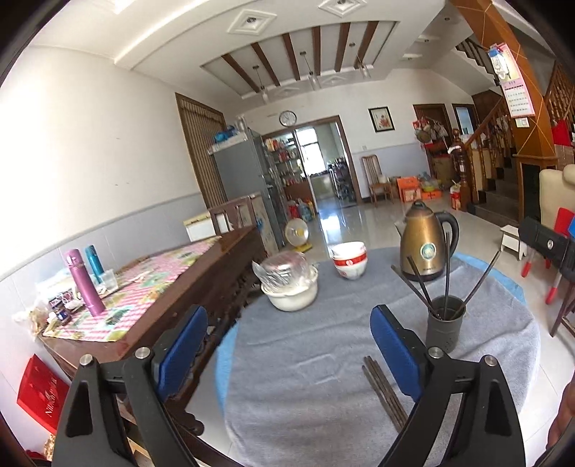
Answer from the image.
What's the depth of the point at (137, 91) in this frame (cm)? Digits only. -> 142
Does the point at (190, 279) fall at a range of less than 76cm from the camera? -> Yes.
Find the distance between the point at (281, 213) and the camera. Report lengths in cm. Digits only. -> 347
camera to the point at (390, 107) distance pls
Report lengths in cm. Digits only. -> 376
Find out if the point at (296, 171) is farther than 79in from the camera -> Yes.
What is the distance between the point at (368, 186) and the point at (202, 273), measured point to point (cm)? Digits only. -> 454
